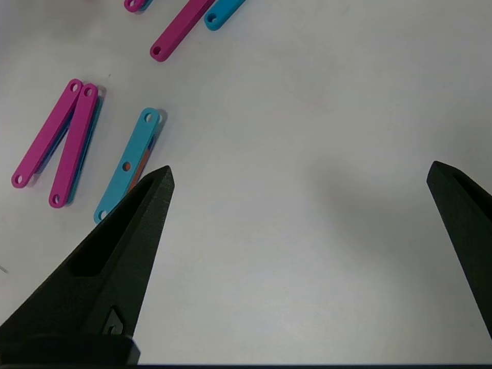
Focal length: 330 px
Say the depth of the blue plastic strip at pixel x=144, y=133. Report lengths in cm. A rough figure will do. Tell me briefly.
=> About 31 cm from the camera.
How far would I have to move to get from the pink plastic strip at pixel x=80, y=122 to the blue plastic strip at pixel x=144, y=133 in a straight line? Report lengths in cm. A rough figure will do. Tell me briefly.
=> Estimated: 8 cm.
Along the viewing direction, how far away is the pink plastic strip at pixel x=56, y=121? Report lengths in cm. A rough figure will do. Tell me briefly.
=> Close to 34 cm.
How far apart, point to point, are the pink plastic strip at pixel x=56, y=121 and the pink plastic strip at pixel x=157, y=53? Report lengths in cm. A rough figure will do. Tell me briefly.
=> About 13 cm, straight-line.
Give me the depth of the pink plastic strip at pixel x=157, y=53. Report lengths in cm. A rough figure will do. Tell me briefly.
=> Close to 33 cm.
